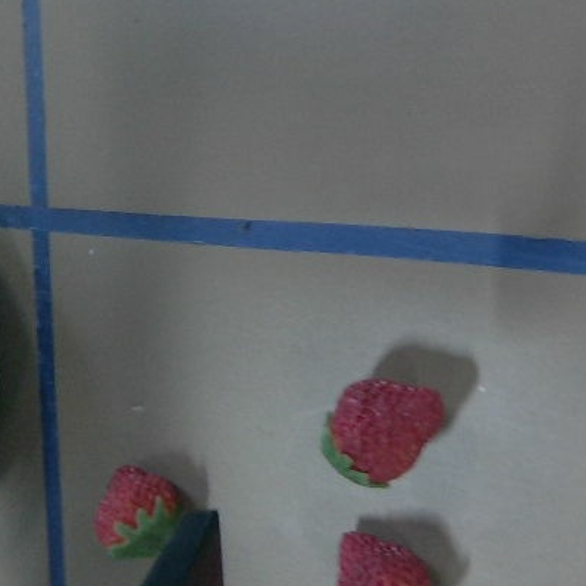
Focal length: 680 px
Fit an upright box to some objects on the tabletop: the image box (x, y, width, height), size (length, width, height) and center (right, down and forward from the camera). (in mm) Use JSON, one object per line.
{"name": "red strawberry", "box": [322, 379, 122, 107], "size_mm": [32, 28, 30], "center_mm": [30, 39, 209]}

